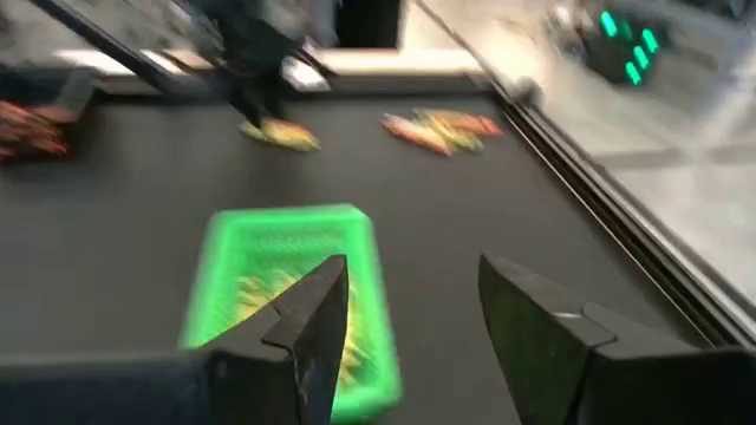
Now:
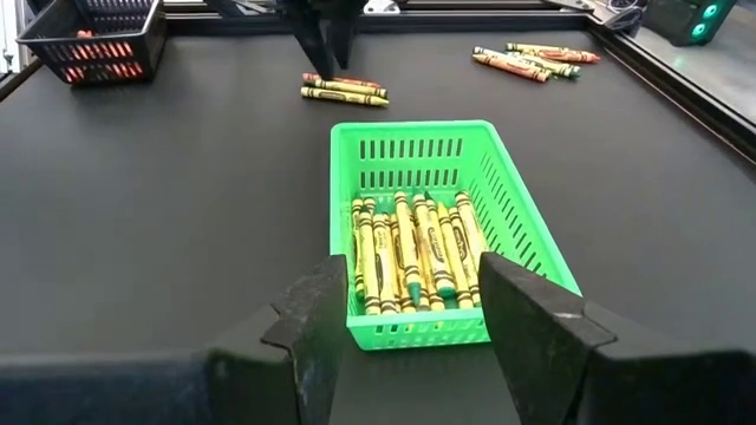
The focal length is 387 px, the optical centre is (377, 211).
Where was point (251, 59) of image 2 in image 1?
[176, 132]
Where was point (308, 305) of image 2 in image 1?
on the gripper
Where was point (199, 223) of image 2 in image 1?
[93, 309]
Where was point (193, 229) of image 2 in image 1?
[86, 316]
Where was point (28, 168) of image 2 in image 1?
out of view
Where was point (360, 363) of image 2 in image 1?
out of view
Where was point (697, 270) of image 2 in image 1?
hidden
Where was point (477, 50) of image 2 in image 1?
[389, 120]
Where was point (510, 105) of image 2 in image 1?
[411, 178]
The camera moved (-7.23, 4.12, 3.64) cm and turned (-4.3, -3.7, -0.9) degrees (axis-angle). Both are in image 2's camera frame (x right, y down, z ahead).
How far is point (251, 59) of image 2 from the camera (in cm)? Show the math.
Same point in image 1: (176, 132)
Lens distortion: small
With the camera's turn undone = (176, 132) rotated by (4.3, 3.7, 0.9) degrees = (205, 101)
Disparity in x = 205 − 251 = -46 px
Pixels from centre = 205 − 377 = -172 px
Depth = (focal length × move right − pixels from centre × move ahead) ÷ disparity = (387 × (-7.23) − (-172) × 3.64) ÷ (-46) = (-2798.01 − (-626.08)) ÷ (-46) = -2171.93 ÷ (-46) = 47.2 cm
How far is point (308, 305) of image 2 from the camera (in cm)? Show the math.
Same point in image 1: it moves with the camera, so can't triangulate
Depth by eye ≈ 7.4 cm
